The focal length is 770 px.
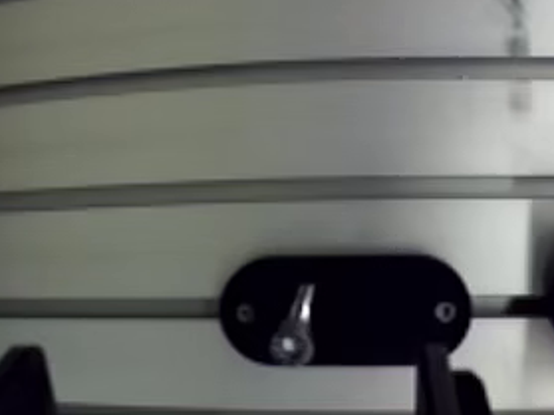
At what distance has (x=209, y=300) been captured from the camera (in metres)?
0.334

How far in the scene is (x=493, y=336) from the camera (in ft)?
1.009

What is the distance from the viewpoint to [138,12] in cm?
32.9

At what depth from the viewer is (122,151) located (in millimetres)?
333

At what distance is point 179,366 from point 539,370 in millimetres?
157

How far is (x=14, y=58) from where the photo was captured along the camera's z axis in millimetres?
341

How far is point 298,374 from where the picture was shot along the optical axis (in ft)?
1.056

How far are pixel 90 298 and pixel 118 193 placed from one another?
0.049 meters

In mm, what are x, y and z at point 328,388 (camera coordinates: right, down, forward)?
(22, 77, 320)

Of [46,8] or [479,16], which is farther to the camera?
[46,8]

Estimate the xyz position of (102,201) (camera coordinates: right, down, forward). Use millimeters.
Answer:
(-80, -3, 342)

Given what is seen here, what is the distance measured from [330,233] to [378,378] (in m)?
0.065

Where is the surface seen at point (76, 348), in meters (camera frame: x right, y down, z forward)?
(-0.094, 0.063, 0.340)

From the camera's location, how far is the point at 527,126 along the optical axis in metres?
0.301

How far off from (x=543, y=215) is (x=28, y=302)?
23.8 centimetres

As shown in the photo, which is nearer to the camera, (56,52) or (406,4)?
(406,4)

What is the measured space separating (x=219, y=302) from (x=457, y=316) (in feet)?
0.341

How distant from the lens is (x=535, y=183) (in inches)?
12.15

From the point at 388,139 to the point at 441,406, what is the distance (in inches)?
7.43

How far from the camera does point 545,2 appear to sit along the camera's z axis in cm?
29.8

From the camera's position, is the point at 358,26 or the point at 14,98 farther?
the point at 14,98
